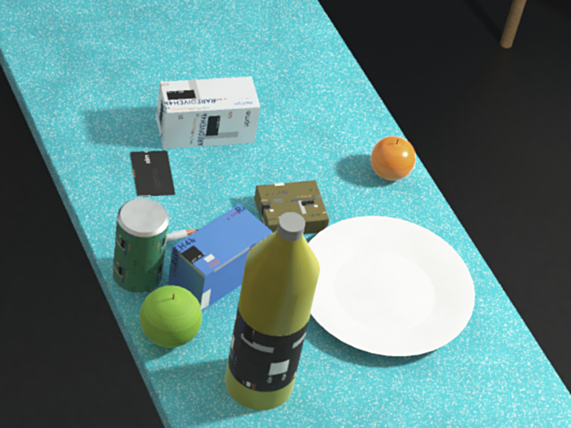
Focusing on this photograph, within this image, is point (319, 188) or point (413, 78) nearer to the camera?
point (319, 188)

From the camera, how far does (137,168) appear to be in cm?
227.5

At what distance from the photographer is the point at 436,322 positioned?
2151mm

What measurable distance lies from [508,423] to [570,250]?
134.1cm

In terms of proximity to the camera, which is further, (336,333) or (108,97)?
(108,97)

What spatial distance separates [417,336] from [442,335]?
3.4 centimetres

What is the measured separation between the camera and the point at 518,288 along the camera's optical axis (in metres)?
3.269

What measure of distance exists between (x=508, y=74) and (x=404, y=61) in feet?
0.797

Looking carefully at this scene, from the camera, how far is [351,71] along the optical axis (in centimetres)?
247.0

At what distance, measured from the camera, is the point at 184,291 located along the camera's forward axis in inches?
80.87

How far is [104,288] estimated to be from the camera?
2.148m

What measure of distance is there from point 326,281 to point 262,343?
0.267m

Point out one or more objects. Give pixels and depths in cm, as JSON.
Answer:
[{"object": "card", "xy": [152, 173], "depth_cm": 227.3}]

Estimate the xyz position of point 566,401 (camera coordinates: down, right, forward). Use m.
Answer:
(0.245, 0.366, 2.104)

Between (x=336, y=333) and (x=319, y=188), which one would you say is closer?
(x=336, y=333)

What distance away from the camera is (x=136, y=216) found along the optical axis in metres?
2.055

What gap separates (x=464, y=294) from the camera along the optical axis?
2.181m

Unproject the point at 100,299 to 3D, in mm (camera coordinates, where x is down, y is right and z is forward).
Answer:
(164, -357, 3109)
